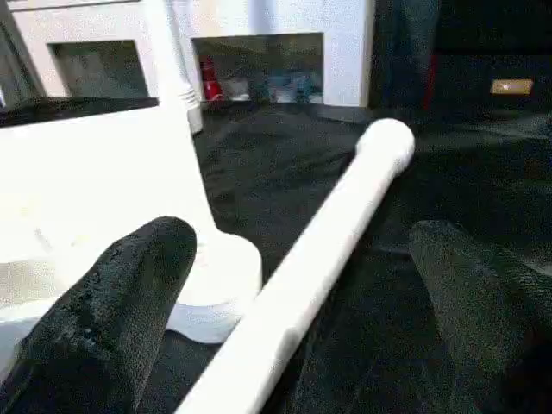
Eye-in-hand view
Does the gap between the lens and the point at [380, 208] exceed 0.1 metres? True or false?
True.

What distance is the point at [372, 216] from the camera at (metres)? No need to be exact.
0.26 metres.

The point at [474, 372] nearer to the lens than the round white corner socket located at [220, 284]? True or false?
True.

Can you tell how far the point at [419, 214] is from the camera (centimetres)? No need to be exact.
28 centimetres.

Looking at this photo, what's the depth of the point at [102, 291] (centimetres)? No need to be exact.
7 centimetres.

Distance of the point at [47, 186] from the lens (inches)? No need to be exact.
13 inches.

